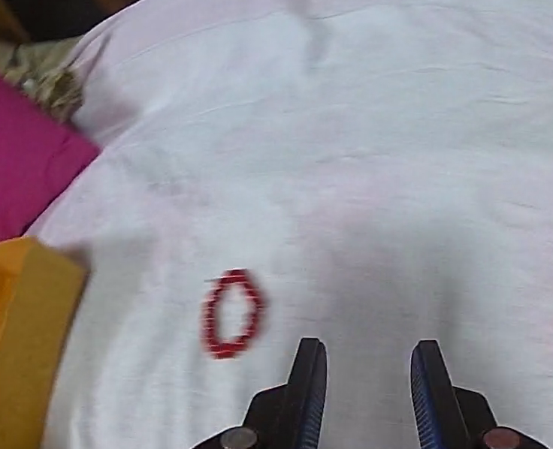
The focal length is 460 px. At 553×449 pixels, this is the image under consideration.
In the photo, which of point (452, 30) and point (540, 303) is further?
point (452, 30)

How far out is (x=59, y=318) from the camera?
1.183ft

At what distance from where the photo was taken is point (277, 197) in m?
0.332

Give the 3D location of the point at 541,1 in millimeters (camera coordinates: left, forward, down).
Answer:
(-232, 334, -208)

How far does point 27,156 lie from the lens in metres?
0.572

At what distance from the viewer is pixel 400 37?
395 millimetres

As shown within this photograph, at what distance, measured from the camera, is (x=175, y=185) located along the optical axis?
1.370 ft

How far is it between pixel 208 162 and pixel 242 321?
0.588 ft

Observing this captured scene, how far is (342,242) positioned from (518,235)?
0.343 feet

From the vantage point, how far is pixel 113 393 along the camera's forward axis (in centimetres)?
30.5

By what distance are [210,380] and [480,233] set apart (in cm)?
18.1

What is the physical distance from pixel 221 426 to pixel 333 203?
0.516 ft

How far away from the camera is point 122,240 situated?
40.9 cm

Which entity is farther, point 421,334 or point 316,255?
point 316,255

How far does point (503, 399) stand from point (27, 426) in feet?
1.132

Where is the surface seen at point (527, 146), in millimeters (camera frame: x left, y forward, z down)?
(-151, 247, -49)

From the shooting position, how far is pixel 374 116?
33.7cm

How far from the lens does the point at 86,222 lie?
47.6 centimetres

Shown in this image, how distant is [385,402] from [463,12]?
0.357 m

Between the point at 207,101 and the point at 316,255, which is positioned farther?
the point at 207,101

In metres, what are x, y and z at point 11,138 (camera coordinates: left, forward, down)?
(0.383, 0.572, -0.119)

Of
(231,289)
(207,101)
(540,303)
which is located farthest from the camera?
(207,101)

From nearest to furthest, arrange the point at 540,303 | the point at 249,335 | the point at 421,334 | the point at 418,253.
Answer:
the point at 540,303
the point at 421,334
the point at 418,253
the point at 249,335
